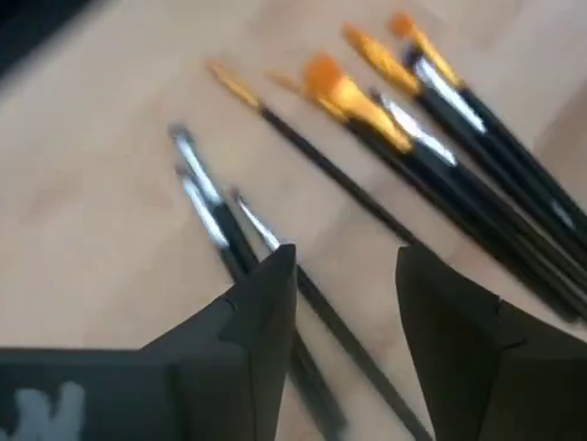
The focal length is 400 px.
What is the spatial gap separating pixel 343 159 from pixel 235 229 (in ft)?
0.18

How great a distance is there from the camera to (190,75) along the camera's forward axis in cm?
18.1

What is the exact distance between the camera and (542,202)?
166 millimetres

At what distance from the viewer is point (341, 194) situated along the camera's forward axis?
6.69 inches

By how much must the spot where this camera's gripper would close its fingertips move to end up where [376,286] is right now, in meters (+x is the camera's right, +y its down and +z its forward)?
(0.018, 0.008, 0.054)

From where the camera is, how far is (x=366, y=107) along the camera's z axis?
17.3 centimetres

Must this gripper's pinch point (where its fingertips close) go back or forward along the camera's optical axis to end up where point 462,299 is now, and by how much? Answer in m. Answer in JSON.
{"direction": "back", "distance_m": 0.036}

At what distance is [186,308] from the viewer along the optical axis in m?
0.16

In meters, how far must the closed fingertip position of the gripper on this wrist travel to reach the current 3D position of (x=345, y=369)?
0.06

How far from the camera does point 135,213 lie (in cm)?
16.9

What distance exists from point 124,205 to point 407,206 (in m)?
0.12

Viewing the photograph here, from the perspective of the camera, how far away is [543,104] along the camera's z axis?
178 millimetres

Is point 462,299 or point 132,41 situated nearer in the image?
point 462,299

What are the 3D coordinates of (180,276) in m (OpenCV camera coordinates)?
(-0.046, 0.023, 0.164)

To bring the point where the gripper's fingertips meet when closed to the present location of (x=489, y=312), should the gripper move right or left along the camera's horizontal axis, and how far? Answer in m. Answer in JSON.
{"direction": "right", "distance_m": 0.018}

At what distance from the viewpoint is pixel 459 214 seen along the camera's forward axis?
16.6 centimetres

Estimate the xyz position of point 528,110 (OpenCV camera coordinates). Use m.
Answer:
(0.109, -0.051, 0.177)

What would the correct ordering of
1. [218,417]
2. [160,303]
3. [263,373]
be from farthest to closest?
[160,303] → [263,373] → [218,417]

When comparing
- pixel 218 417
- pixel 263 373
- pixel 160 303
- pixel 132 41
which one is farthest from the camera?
pixel 132 41

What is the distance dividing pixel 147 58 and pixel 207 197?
0.07 metres

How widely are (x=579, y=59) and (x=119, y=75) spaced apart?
8.50 inches

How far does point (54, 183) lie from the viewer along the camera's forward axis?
17.2 cm

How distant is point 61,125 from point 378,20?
151mm

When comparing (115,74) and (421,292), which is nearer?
(421,292)

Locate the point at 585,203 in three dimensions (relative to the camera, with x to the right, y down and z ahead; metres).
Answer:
(0.130, -0.007, 0.169)

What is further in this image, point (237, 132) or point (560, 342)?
point (237, 132)

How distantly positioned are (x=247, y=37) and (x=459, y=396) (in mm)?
172
